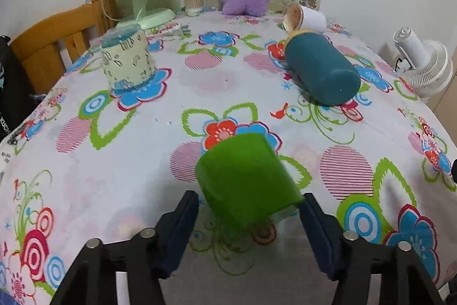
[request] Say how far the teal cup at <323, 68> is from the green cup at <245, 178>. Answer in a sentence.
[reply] A straight line from the teal cup at <323, 68> to the green cup at <245, 178> would be 15.0 cm long.
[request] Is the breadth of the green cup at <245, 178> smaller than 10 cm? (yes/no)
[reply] yes
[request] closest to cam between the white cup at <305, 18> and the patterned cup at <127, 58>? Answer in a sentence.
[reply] Between the patterned cup at <127, 58> and the white cup at <305, 18>, the nearer to the camera turns out to be the patterned cup.
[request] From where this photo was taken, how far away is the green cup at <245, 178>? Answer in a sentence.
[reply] The camera is separated from the green cup at <245, 178> by 9.9 cm.
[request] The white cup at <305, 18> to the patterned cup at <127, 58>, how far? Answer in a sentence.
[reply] Measured point to point, the white cup at <305, 18> and the patterned cup at <127, 58> are 32.7 cm apart.
